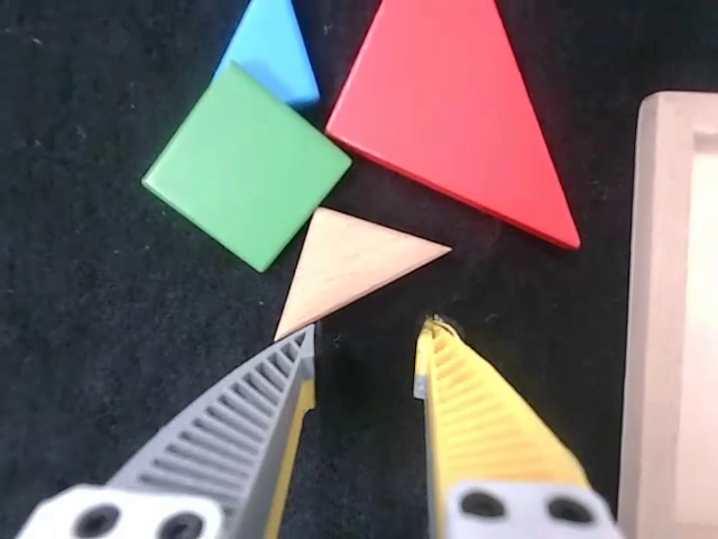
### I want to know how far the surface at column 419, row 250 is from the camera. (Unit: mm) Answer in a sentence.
In this image, the depth of the surface at column 419, row 250 is roughly 124 millimeters.

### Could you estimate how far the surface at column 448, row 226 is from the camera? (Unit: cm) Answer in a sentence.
The camera sees the surface at column 448, row 226 at a depth of 13.2 centimeters.

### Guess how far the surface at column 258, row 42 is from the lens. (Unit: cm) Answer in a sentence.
Along the camera's viewing axis, the surface at column 258, row 42 is 12.2 centimeters out.

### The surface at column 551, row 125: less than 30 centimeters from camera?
Yes.

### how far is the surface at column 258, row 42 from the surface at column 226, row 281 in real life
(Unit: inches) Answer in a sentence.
The distance separating the surface at column 226, row 281 and the surface at column 258, row 42 is roughly 2.3 inches.

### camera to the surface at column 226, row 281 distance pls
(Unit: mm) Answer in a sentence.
The camera is separated from the surface at column 226, row 281 by 132 millimeters.

